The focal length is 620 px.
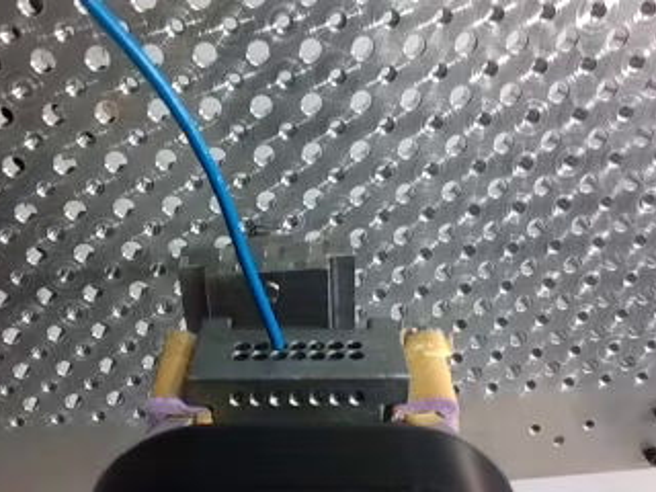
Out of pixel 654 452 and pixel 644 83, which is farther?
pixel 654 452

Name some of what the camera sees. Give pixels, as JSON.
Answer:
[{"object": "black connector", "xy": [292, 359]}, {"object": "grey holder", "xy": [271, 279]}]

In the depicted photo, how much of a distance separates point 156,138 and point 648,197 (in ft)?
0.703

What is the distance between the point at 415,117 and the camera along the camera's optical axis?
253 mm

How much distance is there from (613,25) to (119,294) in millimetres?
231

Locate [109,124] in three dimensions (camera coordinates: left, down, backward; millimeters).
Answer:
(86, -48, -240)

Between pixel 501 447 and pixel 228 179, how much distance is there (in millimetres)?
211

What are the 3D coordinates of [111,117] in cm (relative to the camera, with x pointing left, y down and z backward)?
(8.5, -5.0, -24.0)

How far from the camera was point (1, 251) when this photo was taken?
258mm

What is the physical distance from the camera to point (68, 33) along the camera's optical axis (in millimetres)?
225

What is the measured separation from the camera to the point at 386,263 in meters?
0.281

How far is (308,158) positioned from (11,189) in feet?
0.399

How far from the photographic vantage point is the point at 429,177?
266mm

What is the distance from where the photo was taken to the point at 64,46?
22.6 cm

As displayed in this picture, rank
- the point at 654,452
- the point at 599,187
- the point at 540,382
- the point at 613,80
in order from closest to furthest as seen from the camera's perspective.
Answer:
the point at 613,80 → the point at 599,187 → the point at 540,382 → the point at 654,452

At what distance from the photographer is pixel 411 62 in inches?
9.59

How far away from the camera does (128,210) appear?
0.842 ft

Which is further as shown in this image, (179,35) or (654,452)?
(654,452)
